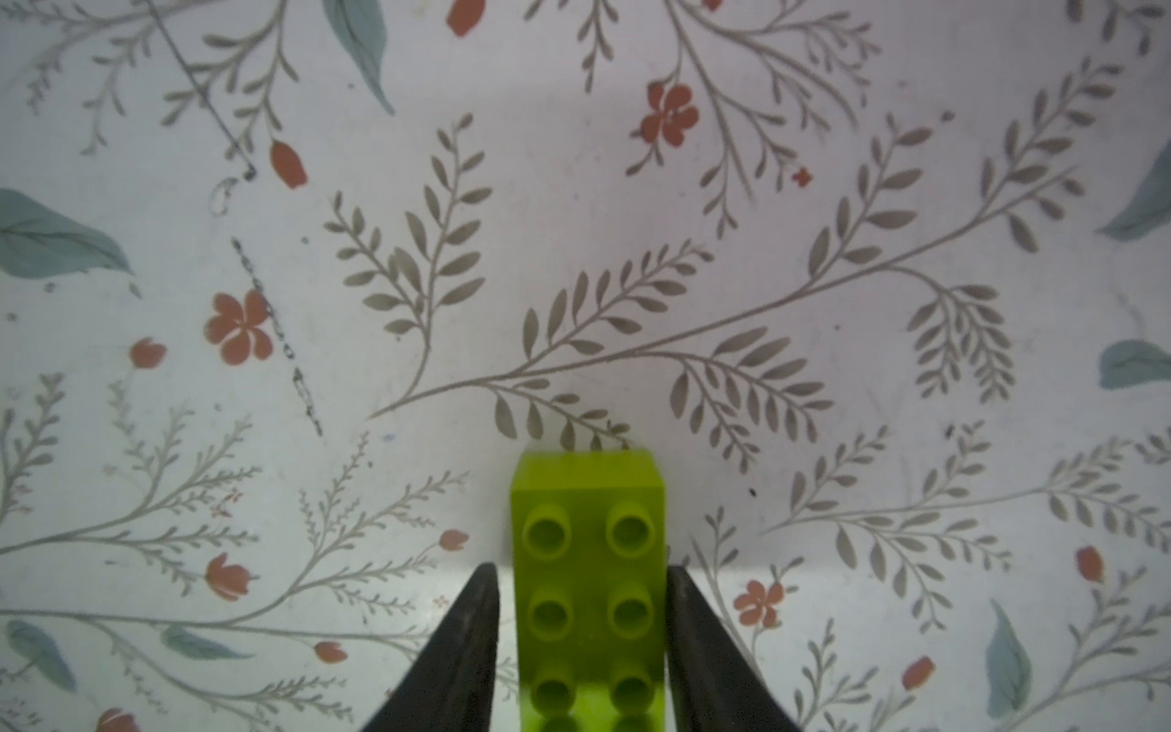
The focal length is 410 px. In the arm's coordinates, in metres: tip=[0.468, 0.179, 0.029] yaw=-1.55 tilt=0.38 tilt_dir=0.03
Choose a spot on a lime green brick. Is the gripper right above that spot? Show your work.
Lime green brick: pixel (587, 499)
Spot straight below the gripper: (583, 591)
Gap right in the image ≈ 0.001 m
Gap up in the image ≈ 0.025 m
Image right, in the arm's axes = (cos(yaw), sin(yaw)) = (cos(-1.55), sin(-1.55)) = (0.021, -1.000)
Image up, in the arm's axes = (-sin(yaw), cos(yaw)) = (1.000, 0.021)
Move = gap right × image right + gap up × image up = 0.001 × (0.021, -1.000) + 0.025 × (1.000, 0.021) = (0.025, 0.000) m
New position = tip + move = (0.468, 0.179) + (0.025, 0.000) = (0.493, 0.179) m
Distance to move = √(0.025² + 0.000²) = 0.025 m
Lined up (within 0.02 m)? 0.025 ≥ 0.02, so no
